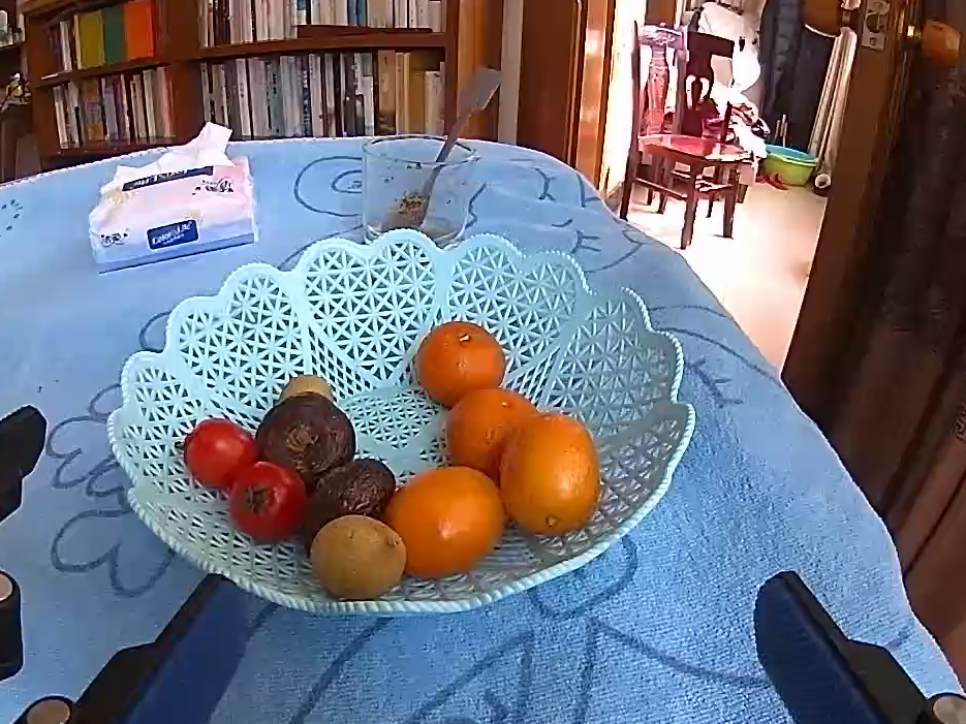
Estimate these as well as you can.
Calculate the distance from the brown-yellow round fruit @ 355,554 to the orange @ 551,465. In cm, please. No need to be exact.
7
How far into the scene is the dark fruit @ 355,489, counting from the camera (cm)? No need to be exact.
20
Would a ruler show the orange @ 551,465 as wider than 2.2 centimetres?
Yes
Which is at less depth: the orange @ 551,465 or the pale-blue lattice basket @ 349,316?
orange
